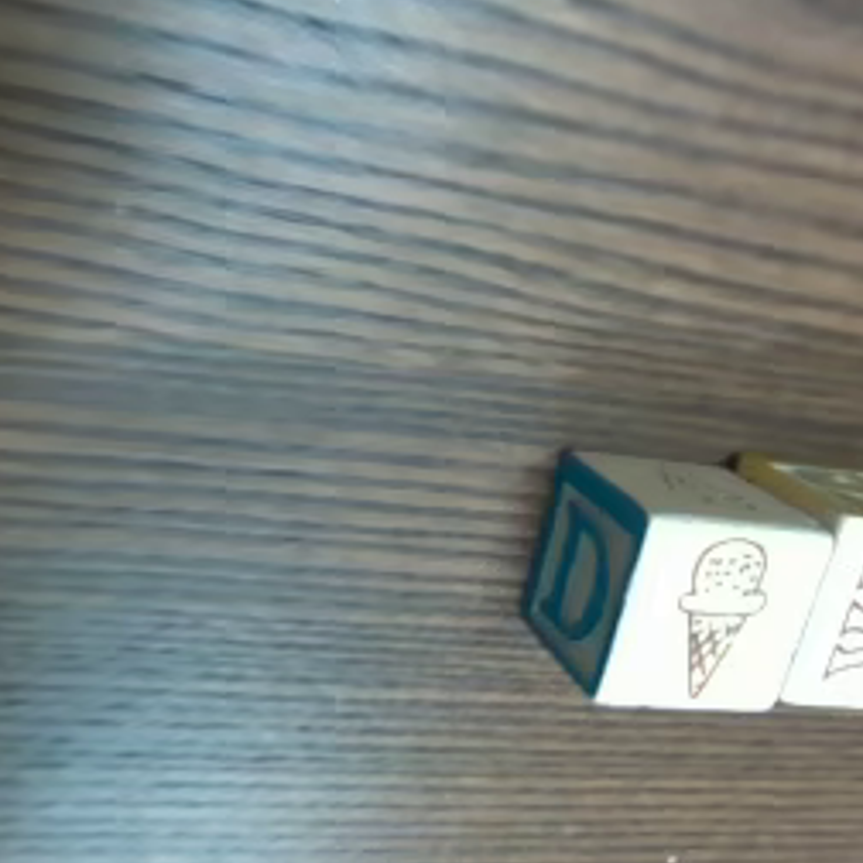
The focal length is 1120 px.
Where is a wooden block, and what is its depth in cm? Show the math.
Pixel: (683, 559)
Opposite edges: (539, 553), (804, 624)
Apparent span = √((804 − 539)² + (624 − 553)²) = 274 px
Actual span ≈ 4.0 cm
Distance from the camera = focal length × actual span ÷ apparent span = 1120 × 4.0 ÷ 274 = 16.4 cm
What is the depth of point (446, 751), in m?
0.19
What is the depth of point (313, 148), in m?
0.15
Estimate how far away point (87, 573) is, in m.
0.17
